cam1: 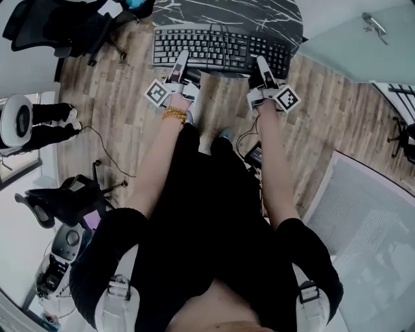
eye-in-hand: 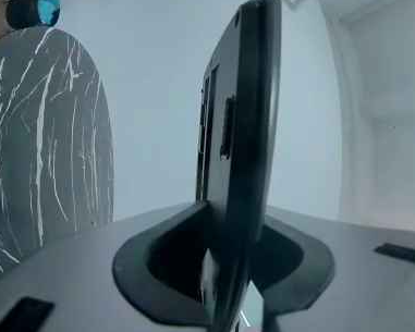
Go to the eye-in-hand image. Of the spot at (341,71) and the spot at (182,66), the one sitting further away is the spot at (341,71).
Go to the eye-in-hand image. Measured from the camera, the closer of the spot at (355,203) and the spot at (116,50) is the spot at (116,50).
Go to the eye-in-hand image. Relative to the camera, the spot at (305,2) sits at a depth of 79.6cm.
